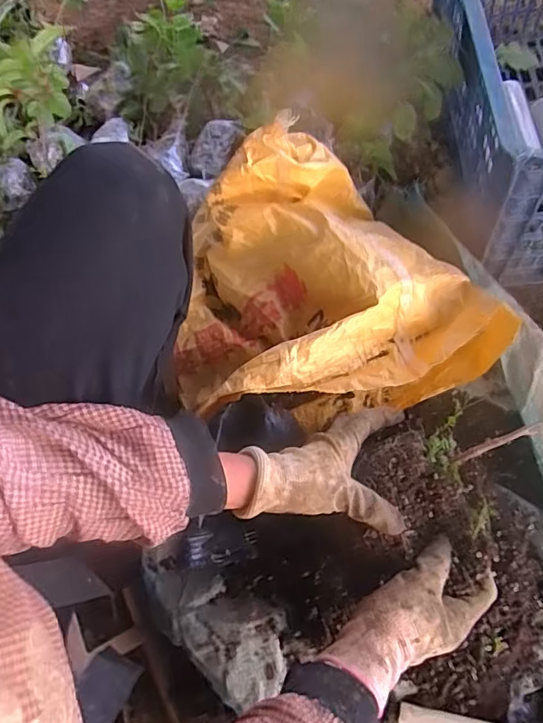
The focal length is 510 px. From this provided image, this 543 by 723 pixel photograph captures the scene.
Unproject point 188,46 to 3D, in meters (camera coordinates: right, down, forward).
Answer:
(-0.152, -0.583, 0.925)

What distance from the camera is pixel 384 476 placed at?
0.439 meters

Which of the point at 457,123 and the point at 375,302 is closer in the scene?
the point at 375,302

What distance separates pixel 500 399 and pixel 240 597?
1.170ft

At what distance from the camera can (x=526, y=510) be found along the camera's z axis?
51.7 centimetres

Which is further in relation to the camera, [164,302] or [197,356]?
[197,356]

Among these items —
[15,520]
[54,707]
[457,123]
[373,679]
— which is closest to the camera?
[54,707]

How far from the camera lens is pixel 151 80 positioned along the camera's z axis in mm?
883

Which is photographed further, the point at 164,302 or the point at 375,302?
the point at 375,302

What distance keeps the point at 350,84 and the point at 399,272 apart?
40.8 centimetres

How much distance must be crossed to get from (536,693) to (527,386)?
0.297 meters

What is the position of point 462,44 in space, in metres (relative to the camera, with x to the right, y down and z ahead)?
(0.246, -0.410, 0.625)

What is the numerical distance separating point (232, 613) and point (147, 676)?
18.2 cm

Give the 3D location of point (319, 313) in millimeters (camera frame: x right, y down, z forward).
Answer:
(53, -53, 549)

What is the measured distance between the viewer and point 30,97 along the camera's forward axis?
81.6 cm

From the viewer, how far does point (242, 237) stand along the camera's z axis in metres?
0.591

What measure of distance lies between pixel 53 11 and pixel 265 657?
51.15 inches

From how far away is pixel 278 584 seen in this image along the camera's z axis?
525 millimetres

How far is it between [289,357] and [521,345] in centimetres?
26.5

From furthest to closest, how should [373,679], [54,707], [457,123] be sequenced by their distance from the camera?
1. [457,123]
2. [373,679]
3. [54,707]

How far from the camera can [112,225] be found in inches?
13.81

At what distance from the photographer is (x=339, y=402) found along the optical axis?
578mm

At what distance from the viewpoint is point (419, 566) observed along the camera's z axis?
16.69 inches
